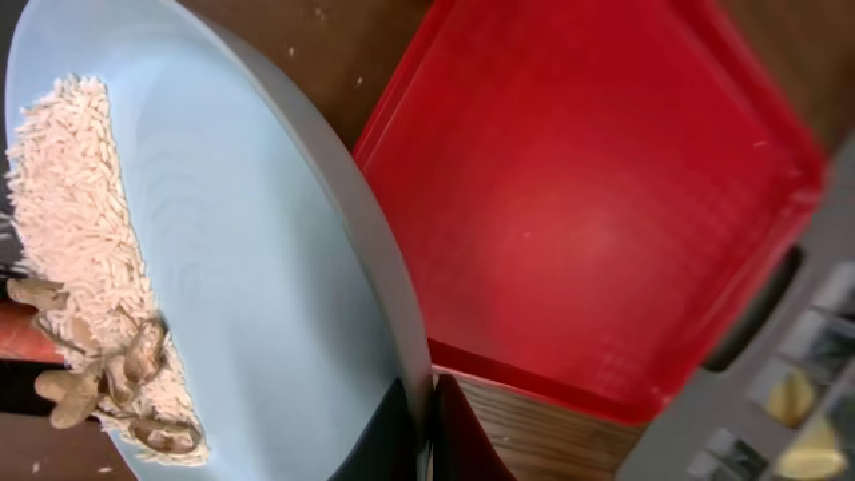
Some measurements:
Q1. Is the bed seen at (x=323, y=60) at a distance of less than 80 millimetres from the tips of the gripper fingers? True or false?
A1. Not found

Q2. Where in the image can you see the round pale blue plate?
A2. (x=267, y=254)

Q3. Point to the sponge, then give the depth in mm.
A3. Sponge not visible

